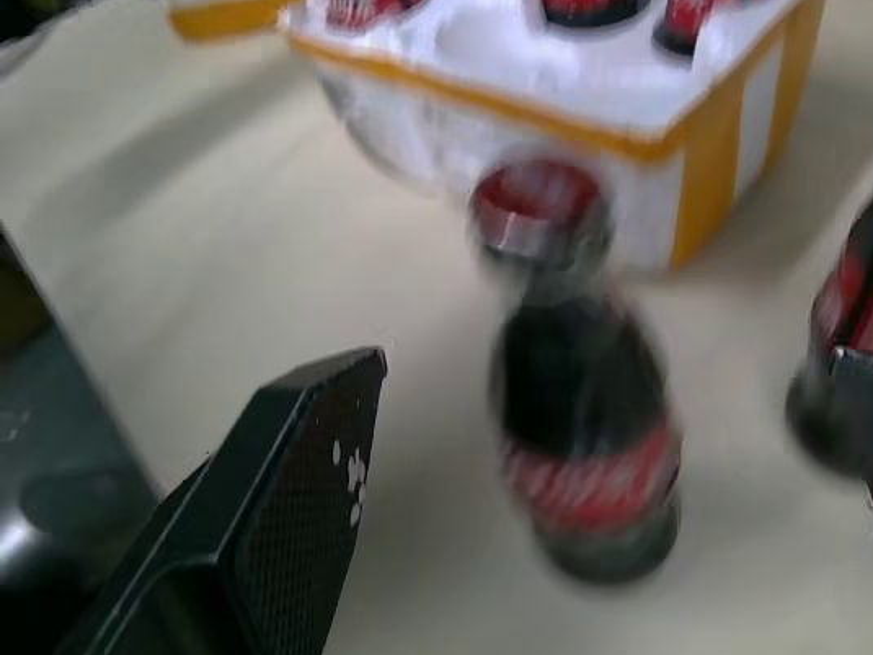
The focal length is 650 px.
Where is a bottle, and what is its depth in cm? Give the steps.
Location: (578, 392)
Edges: (492, 385), (654, 357)
Size in the image = √((654 − 492)² + (385 − 357)²) = 164 px
Physical size ≈ 4.4 cm
Distance from the camera = focal length × physical size / size in the image = 650 × 4.4 / 164 = 17.4 cm
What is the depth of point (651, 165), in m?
0.260
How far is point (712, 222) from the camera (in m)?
0.321
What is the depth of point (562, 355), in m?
0.155
